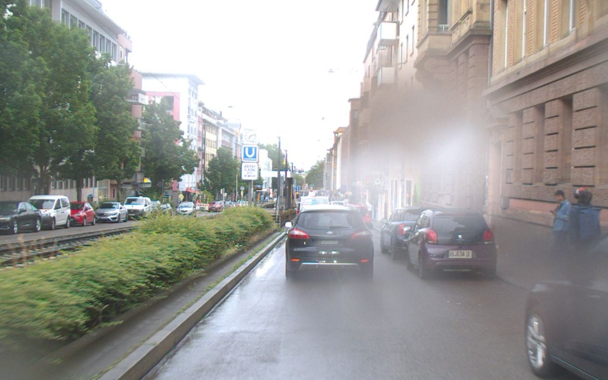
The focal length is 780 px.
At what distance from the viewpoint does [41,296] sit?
20.3 feet

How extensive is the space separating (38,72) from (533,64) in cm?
2887

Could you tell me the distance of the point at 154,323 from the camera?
8909 mm

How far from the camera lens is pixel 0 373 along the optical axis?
5748mm

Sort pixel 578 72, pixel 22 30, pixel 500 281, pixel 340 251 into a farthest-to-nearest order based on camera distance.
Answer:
pixel 22 30 → pixel 578 72 → pixel 500 281 → pixel 340 251

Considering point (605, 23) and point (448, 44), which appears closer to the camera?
point (605, 23)

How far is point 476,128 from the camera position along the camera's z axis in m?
28.7

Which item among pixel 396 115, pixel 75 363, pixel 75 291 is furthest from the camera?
pixel 396 115

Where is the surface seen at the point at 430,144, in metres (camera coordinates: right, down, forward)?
(6.38, -2.18, 38.98)

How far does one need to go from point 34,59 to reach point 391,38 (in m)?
24.0

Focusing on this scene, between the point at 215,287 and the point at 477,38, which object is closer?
the point at 215,287

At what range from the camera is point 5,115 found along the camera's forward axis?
133 ft

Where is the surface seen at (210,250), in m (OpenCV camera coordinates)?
(-1.92, 1.17, 16.08)

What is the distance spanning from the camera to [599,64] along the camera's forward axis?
52.8 feet

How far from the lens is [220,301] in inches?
488

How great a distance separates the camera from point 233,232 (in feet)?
65.3

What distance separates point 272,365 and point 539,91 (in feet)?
48.9

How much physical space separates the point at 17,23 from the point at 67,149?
26.7 feet

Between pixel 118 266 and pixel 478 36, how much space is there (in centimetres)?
2272

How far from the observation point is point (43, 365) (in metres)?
5.86

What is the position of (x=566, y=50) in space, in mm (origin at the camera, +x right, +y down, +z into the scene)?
(6036, -3055, 17706)

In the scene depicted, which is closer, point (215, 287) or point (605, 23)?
point (215, 287)

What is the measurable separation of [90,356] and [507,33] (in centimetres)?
2075
